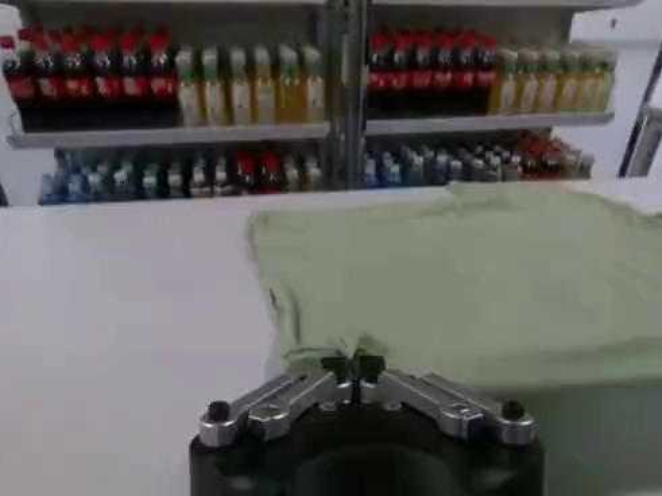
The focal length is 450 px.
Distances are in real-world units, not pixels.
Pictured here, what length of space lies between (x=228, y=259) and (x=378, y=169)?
3.560 feet

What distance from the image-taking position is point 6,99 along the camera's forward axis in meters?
1.52

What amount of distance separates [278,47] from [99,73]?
50.9 cm

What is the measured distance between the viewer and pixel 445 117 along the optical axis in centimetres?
140.2

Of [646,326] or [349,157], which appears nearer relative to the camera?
[646,326]

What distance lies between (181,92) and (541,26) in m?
1.36

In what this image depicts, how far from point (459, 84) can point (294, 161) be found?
1.881ft

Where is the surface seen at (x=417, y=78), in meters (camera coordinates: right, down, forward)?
(0.262, -0.515, 1.362)

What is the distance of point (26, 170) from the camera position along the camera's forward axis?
162.2 centimetres

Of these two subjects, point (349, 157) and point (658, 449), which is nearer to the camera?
point (658, 449)

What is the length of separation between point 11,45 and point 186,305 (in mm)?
1139

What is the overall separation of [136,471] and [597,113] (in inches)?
67.58

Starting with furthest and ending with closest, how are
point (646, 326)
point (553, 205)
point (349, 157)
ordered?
1. point (349, 157)
2. point (553, 205)
3. point (646, 326)

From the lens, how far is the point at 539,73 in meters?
1.43

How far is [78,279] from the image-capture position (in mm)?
467

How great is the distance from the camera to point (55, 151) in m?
1.50

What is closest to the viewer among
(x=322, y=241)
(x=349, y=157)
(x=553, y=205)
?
(x=322, y=241)

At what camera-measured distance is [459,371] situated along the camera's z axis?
0.36m

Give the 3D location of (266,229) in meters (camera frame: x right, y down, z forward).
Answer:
(-0.084, -0.023, 0.575)

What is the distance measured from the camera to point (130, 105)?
4.060 feet

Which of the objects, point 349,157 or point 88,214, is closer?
point 88,214

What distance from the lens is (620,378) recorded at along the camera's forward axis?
0.35 m

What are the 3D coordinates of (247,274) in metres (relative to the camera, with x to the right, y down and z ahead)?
(-0.091, 0.029, 0.484)
